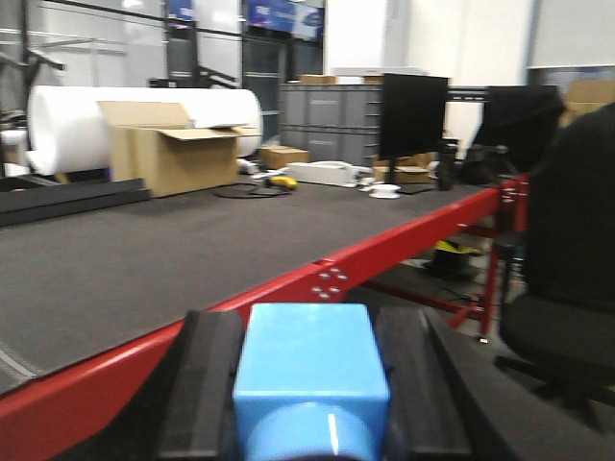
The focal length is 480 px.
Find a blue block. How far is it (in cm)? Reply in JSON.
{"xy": [310, 393], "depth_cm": 8.7}
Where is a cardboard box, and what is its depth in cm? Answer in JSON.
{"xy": [276, 157], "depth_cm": 233.3}
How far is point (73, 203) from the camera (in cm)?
152.6
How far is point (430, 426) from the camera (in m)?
0.08
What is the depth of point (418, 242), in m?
1.46
